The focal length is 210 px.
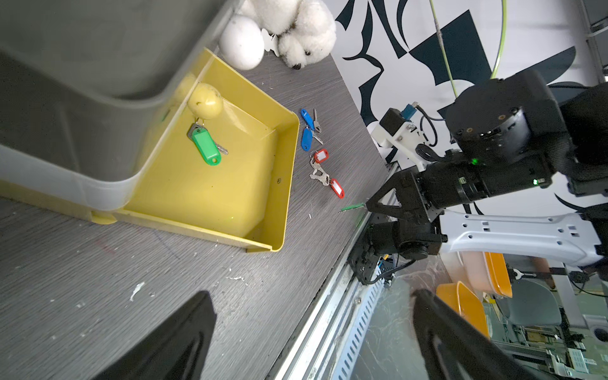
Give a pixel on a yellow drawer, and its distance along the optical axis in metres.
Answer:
(204, 197), 0.268 metres

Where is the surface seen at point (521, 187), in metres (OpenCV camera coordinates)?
(0.212, 0.005, 0.213)

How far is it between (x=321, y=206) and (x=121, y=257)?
299 mm

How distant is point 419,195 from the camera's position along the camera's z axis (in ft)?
0.825

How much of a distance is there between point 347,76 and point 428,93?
24.4cm

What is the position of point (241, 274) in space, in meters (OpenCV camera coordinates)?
(-0.090, 0.113, 0.279)

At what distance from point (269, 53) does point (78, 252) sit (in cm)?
40.0

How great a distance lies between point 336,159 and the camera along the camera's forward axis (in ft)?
1.618

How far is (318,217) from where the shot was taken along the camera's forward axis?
0.405 metres

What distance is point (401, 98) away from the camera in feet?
2.048

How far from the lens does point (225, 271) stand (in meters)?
0.266

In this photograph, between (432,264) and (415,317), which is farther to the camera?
(432,264)

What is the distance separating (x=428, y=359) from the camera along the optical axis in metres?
0.086

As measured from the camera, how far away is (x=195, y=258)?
24.7cm

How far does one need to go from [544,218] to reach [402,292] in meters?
0.315

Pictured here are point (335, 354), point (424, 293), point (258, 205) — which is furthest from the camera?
point (335, 354)

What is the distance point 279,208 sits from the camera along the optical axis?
0.973ft

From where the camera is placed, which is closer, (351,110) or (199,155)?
(199,155)
